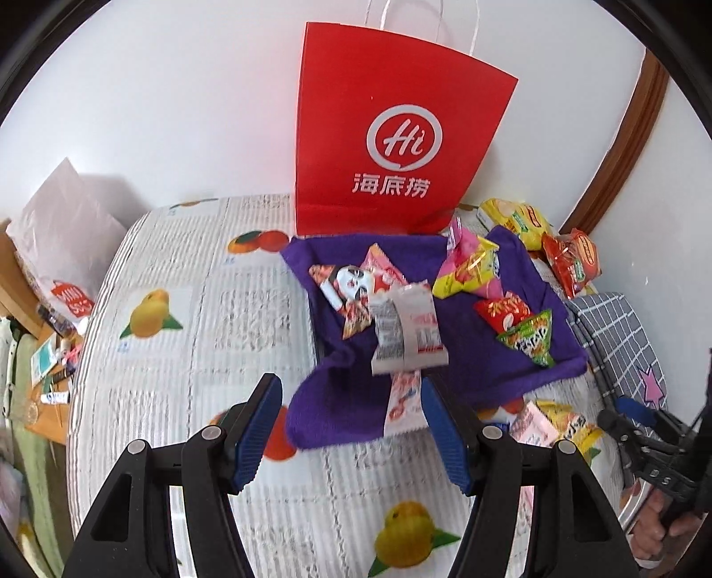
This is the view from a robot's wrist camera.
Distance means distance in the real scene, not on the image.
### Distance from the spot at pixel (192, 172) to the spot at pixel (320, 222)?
approx. 0.232 meters

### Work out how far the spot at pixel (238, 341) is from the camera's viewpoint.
approx. 0.253 meters

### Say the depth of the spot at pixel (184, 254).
approx. 0.309 meters

